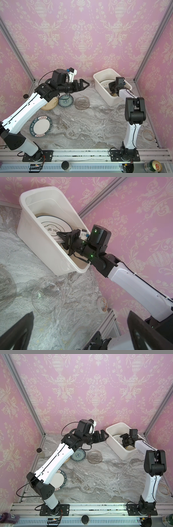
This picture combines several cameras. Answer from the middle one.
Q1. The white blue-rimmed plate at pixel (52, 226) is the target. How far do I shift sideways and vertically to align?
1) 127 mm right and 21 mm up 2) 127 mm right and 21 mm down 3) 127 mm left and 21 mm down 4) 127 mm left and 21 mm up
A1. 4)

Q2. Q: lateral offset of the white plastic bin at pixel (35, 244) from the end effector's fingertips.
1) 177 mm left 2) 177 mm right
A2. 1)

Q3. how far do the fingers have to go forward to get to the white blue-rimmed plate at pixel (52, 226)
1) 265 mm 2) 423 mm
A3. 2)

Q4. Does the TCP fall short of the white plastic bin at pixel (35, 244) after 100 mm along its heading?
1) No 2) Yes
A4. 2)

